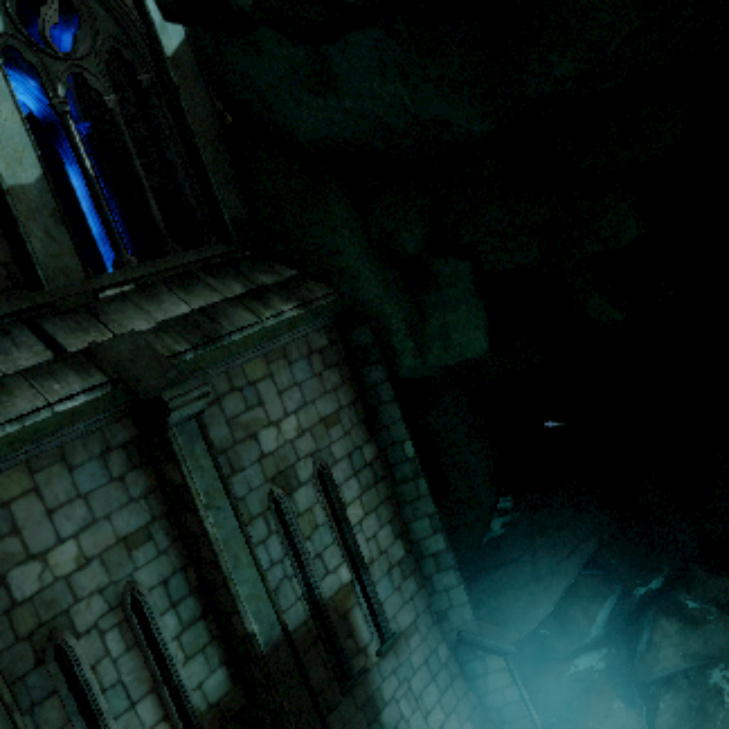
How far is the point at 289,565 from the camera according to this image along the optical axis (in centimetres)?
978

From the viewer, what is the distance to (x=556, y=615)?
18.5m

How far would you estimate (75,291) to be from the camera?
8766 mm

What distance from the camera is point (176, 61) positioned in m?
10.8

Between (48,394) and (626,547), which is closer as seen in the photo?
(48,394)

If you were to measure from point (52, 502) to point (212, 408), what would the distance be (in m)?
2.42

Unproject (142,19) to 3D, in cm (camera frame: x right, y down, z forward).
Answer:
(-328, -504, 1061)

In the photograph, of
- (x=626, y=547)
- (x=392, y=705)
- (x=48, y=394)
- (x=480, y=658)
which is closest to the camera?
(x=48, y=394)

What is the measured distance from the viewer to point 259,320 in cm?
993

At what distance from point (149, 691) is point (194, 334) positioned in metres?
4.28

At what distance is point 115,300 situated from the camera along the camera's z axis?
29.9 ft

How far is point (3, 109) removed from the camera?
28.0 ft

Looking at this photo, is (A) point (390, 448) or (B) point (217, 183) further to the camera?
(A) point (390, 448)

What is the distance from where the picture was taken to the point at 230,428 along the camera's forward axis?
9.48 metres

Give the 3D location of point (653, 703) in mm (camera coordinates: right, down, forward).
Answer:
(7187, 8504, 18026)

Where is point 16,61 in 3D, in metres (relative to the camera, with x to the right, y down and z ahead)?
(-5.82, -5.02, 11.96)

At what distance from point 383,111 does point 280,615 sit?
5.97 metres

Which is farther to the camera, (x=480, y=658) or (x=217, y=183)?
(x=480, y=658)

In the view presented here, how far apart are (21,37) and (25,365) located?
464 cm

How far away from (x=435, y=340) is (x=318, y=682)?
5343 mm

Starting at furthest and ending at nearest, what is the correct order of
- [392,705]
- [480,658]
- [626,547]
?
[626,547] > [480,658] > [392,705]

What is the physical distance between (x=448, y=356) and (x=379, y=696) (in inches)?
208

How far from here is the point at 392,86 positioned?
7133 mm
